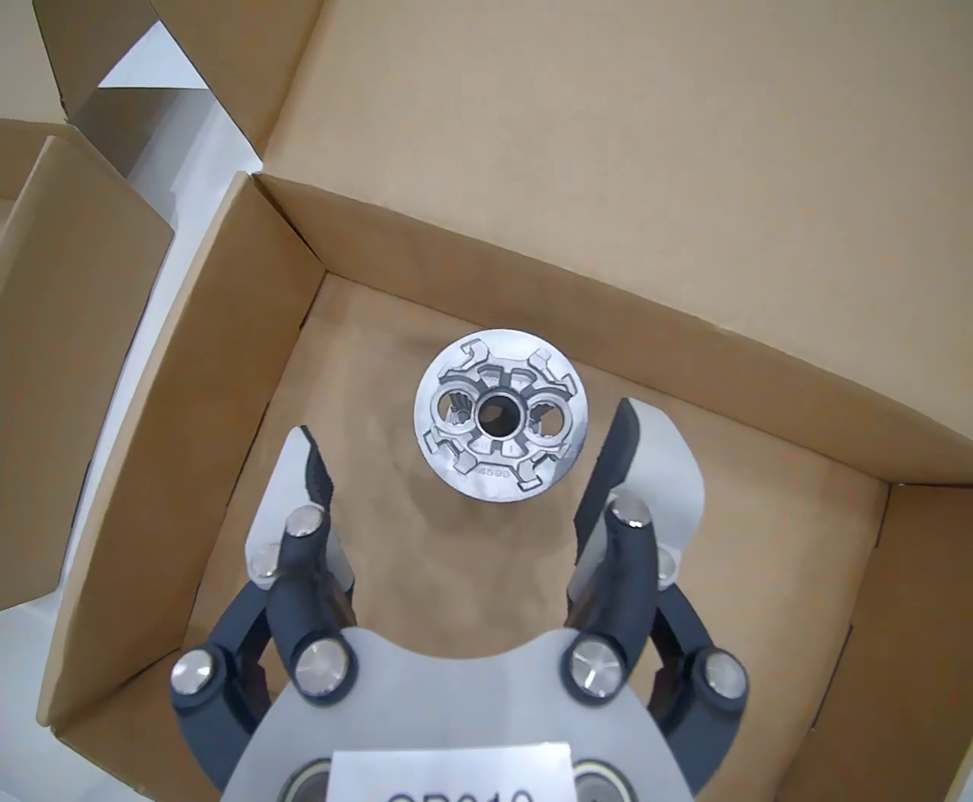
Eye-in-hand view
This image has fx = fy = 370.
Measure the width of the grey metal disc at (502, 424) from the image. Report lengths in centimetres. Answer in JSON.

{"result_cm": 5.5}

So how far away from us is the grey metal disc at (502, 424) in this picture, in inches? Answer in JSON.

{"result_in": 4.9}

